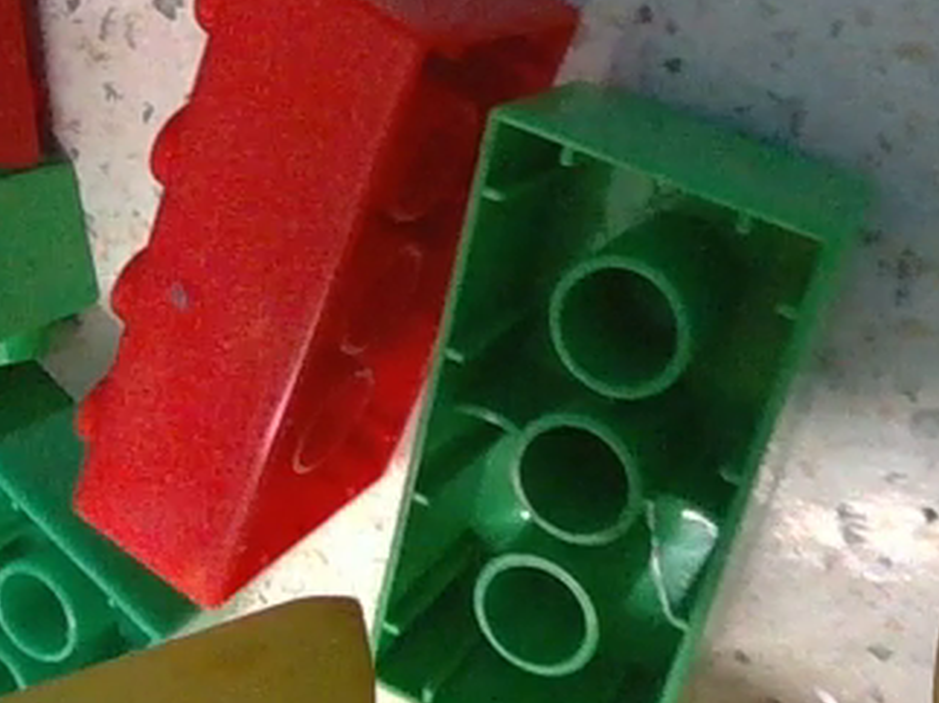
Operator: am I lined up on the red lego at <327, 280> to within 2 cm
Robot: no
Operator: am I lined up on the upturned green lego at <614, 428> to within 3 cm
Robot: yes
Operator: How far is the upturned green lego at <614, 428> beyond where the jaws currently end, along the gripper axis (centimeters)?
Robot: 1.5 cm more.
